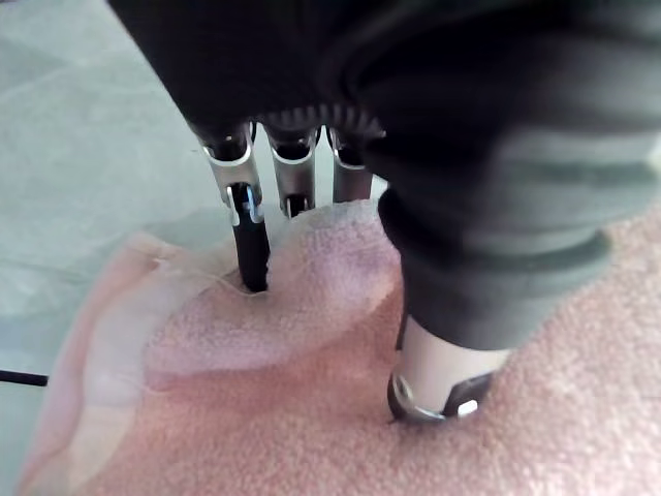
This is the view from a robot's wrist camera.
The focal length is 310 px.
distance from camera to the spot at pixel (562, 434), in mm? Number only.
101
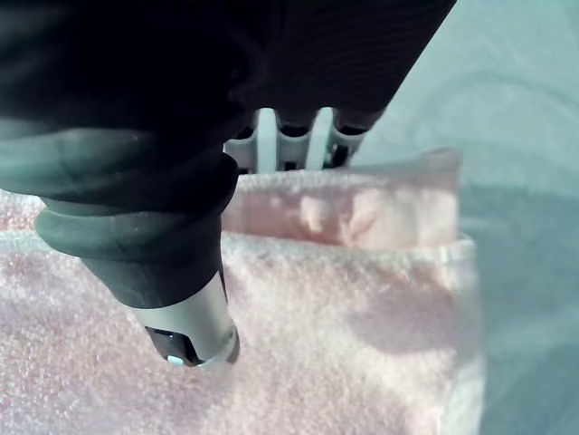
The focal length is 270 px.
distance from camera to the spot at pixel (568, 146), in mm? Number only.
231
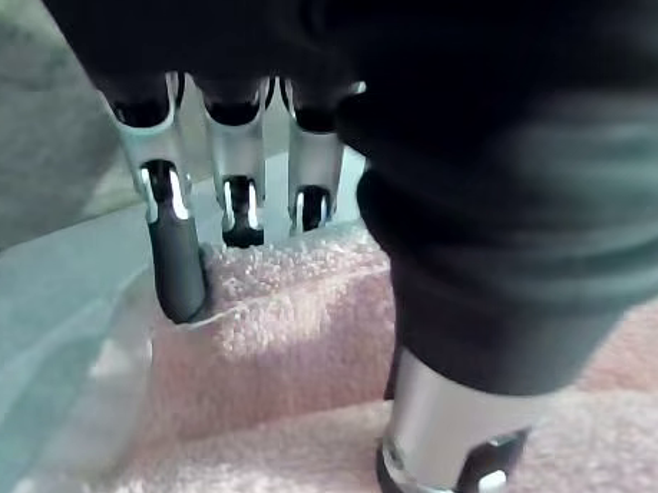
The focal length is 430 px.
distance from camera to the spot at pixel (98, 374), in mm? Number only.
128
